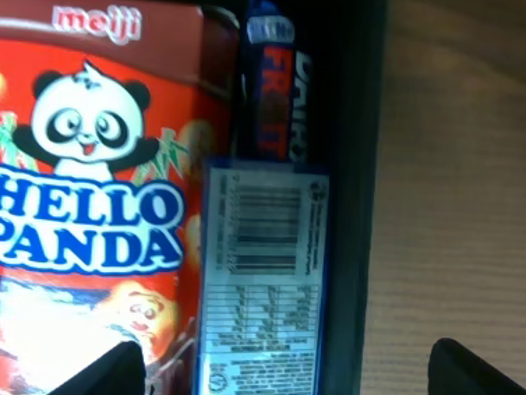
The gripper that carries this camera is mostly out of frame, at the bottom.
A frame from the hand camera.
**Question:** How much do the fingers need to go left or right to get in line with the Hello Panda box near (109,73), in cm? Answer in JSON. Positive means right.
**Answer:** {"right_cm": -4.8}

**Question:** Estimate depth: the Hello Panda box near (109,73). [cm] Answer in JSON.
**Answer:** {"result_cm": 12.7}

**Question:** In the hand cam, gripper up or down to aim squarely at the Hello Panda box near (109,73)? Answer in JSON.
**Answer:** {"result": "up"}

